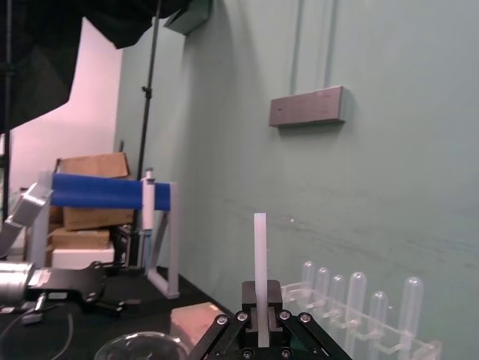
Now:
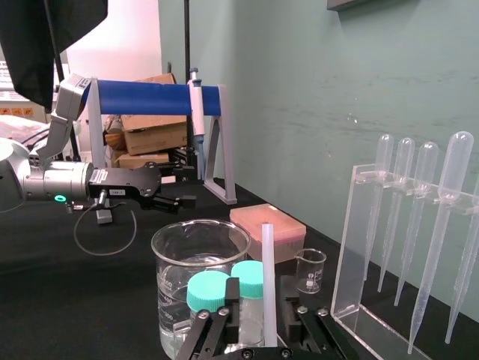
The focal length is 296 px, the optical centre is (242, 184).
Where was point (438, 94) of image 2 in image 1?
[355, 207]
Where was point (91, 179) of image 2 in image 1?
[31, 282]
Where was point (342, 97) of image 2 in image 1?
[280, 198]
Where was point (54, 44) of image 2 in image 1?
[6, 121]
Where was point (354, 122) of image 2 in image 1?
[290, 221]
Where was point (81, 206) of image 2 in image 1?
[12, 309]
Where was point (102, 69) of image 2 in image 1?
[51, 139]
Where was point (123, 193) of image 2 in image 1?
[64, 296]
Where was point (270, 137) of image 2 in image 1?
[215, 226]
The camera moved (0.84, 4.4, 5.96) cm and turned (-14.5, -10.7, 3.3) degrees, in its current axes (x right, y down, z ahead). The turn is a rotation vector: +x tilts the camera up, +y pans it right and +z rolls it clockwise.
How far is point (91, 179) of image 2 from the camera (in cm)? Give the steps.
In image 1: (31, 282)
Lens distortion: small
Corrected for the turn = (31, 282) rotated by (14.5, 10.7, -3.3) degrees = (116, 207)
Parallax in y = 207 - 179 = 28 px
Pixels from centre = 207 - 184 = 23 px
Depth = (focal length * move down - pixels from centre * move ahead) / parallax = (296 * 4.4 - 23 * 5.96) / 28 = (1302.4 - 137.08) / 28 = 1165.32 / 28 = 41.6 cm
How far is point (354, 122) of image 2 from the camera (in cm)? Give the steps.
In image 1: (290, 221)
Lens distortion: small
Corrected for the turn = (290, 221) rotated by (14.5, 10.7, -3.3) degrees = (350, 141)
Parallax in y = 141 - 122 = 19 px
Pixels from centre = 141 - 184 = -43 px
Depth = (focal length * move down - pixels from centre * move ahead) / parallax = (296 * 4.4 - (-43) * 5.96) / 19 = (1302.4 - (-256.28)) / 19 = 1558.68 / 19 = 82.0 cm
